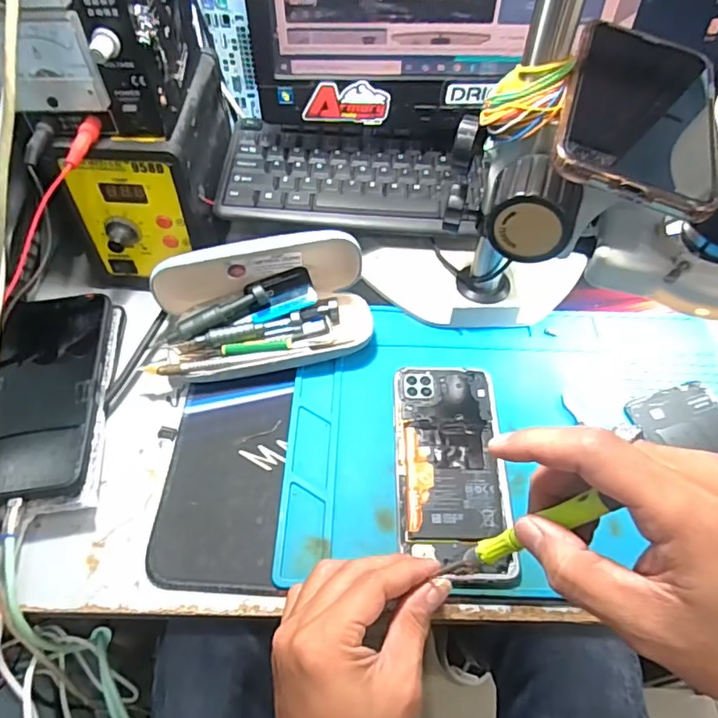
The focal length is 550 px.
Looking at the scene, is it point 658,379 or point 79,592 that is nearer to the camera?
point 79,592

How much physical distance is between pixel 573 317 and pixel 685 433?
0.125 meters

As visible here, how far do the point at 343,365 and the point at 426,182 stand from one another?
0.181m

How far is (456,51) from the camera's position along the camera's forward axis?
1.404 ft

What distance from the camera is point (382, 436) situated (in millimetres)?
407

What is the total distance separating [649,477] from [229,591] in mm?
255

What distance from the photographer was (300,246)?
0.440 m

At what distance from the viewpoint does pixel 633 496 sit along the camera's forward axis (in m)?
0.199

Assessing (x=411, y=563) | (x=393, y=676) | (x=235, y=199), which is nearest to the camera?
(x=393, y=676)

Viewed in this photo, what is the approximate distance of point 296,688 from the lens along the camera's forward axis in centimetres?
26.2

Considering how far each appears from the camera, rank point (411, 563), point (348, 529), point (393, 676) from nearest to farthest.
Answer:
point (393, 676) < point (411, 563) < point (348, 529)

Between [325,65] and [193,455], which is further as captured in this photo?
[325,65]

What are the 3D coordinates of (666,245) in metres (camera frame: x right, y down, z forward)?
(0.198, -0.073, 0.356)

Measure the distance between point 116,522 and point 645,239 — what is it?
397mm

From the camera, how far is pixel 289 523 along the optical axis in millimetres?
365

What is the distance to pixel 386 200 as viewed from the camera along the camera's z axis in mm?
479

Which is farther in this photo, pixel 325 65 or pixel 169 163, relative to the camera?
pixel 325 65

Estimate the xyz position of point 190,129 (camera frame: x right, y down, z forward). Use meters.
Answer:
(-0.126, -0.172, 0.412)

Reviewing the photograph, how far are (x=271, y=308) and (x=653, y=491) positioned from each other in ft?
1.030

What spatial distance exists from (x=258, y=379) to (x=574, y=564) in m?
0.278

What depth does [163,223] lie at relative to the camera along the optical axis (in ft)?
1.406

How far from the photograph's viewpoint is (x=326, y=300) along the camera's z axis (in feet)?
1.464

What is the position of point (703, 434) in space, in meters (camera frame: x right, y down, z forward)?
(0.249, 0.055, 0.400)
